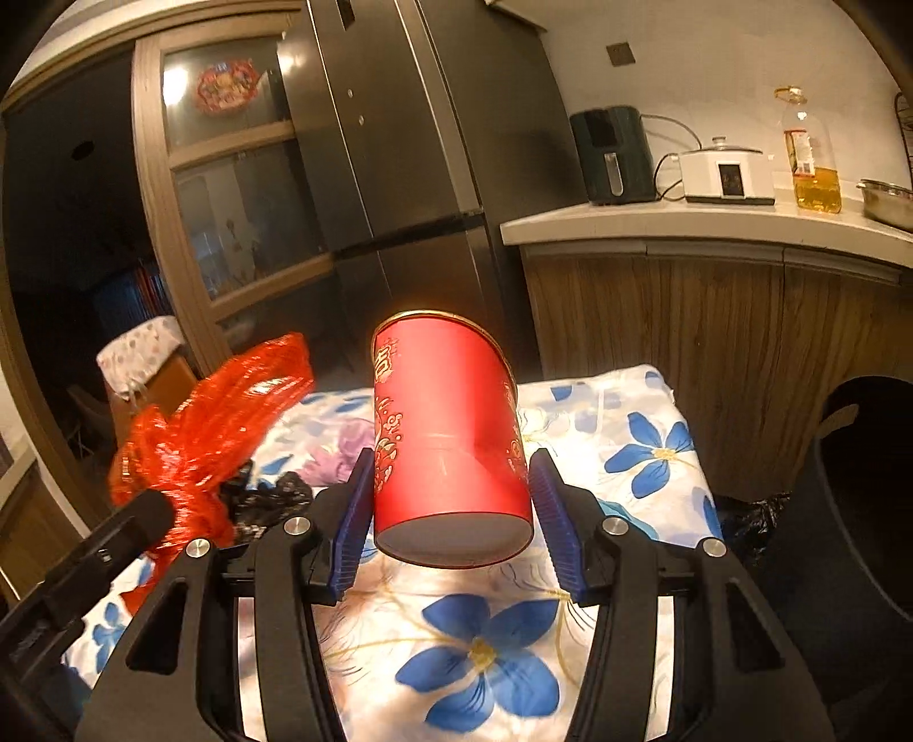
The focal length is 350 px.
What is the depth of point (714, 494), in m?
0.701
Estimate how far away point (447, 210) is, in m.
0.732
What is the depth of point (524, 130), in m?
0.812
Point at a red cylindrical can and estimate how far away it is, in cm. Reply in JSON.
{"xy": [451, 493], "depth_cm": 9.1}
